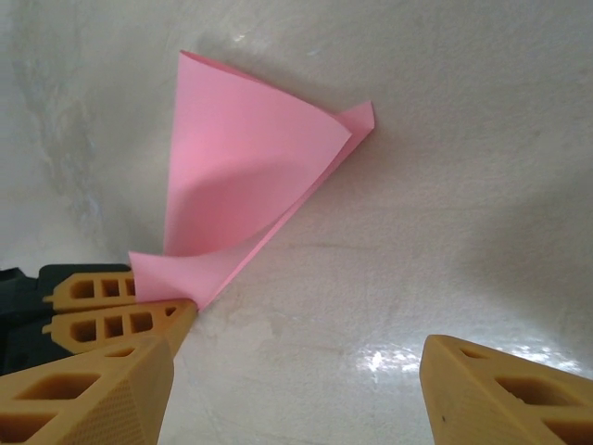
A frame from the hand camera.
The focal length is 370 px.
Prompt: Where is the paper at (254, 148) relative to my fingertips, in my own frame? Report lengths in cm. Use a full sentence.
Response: The hand-frame displacement from the fingertips to the paper is 1.8 centimetres left, 3.2 centimetres up and 7.5 centimetres forward.

